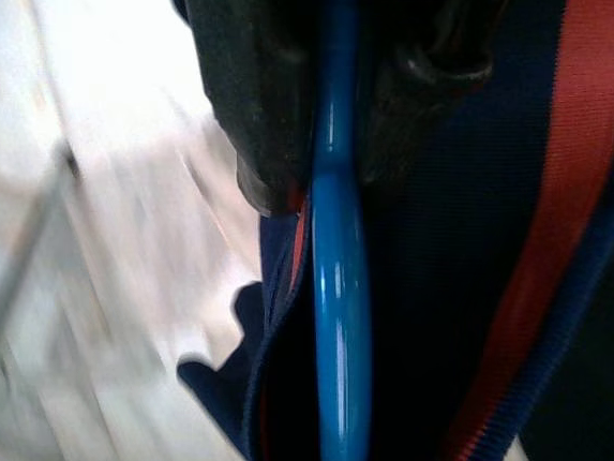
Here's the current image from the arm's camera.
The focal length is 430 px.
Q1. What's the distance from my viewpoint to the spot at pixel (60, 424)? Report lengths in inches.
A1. 37.5 inches

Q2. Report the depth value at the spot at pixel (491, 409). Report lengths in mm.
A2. 79 millimeters

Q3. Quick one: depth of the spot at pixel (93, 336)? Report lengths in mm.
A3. 885 millimeters

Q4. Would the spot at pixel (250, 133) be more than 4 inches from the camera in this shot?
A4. No

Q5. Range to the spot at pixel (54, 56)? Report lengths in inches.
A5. 28.0 inches

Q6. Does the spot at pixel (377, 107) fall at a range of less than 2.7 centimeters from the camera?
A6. No

